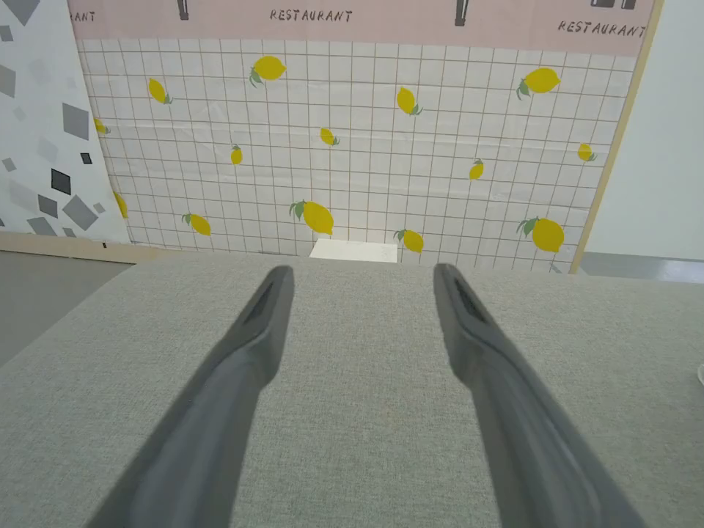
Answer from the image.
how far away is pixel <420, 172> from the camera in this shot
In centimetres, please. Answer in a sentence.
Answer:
From where the picture was taken, pixel <420, 172> is about 84.7 centimetres away.
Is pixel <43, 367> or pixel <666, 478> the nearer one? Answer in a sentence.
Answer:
Between pixel <43, 367> and pixel <666, 478>, the one more in the foreground is pixel <666, 478>.
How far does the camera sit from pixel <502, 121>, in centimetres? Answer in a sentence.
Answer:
The depth of pixel <502, 121> is 77.0 centimetres.
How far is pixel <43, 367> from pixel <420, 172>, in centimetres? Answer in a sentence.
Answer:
As the crow flies, pixel <43, 367> to pixel <420, 172> is 76.2 centimetres.
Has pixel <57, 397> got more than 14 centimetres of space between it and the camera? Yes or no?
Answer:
Yes
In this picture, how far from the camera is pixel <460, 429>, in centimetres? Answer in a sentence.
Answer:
The estimated depth of pixel <460, 429> from the camera is 23.0 centimetres.
